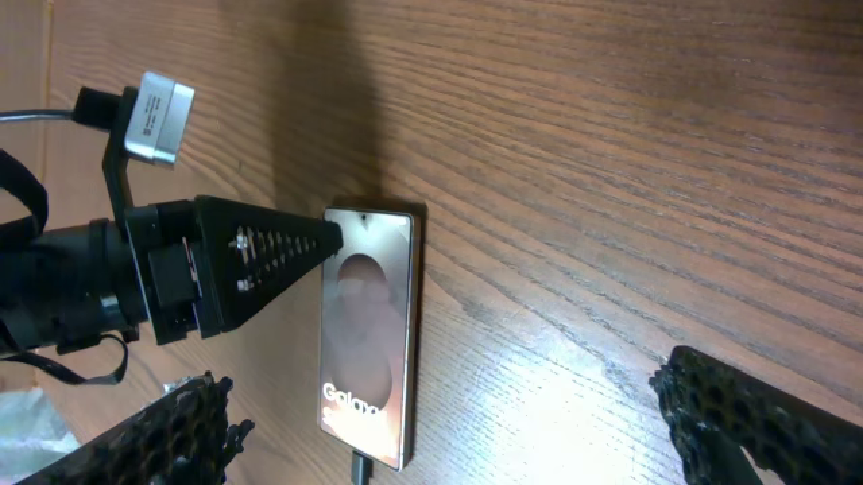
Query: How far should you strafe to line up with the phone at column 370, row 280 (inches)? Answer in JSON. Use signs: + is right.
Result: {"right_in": -1.5}
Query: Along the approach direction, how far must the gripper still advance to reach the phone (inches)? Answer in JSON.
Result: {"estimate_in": 6.6}
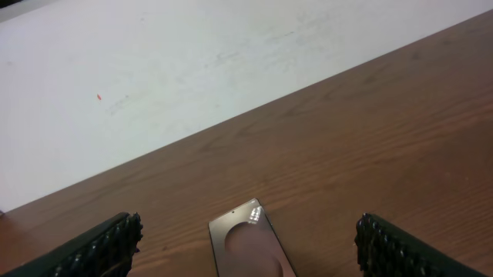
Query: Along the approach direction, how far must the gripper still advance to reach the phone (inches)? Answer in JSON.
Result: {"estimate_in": 4.8}
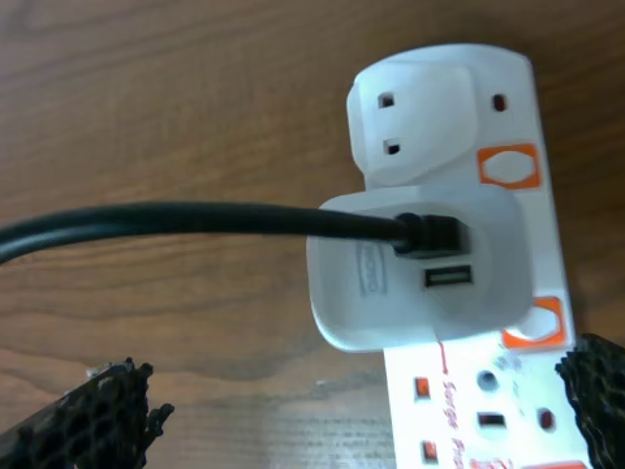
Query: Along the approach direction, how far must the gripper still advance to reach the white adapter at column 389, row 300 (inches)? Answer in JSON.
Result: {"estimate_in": 1.2}
